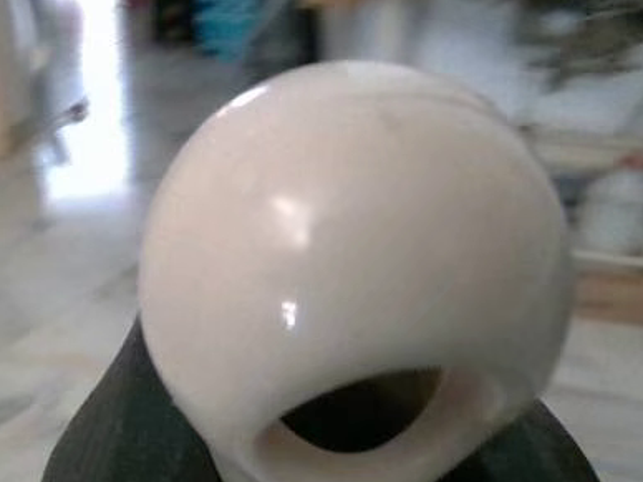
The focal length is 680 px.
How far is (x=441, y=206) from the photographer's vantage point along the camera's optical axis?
0.059 m

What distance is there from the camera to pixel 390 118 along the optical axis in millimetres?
62

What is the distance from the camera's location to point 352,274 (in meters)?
0.057

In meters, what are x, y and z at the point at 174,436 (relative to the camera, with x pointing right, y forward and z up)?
(-0.013, 0.059, -0.018)

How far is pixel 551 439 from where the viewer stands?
68mm

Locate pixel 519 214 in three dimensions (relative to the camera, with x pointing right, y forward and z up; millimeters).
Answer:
(17, 63, 2)

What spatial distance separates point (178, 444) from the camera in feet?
0.195

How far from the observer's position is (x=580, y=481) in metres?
0.067

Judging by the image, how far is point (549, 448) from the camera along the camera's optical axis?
0.067 m

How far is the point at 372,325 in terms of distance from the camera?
2.28 inches

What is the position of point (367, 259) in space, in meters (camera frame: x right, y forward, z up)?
(0.004, 0.057, -0.002)

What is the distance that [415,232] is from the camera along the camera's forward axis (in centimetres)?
5.8
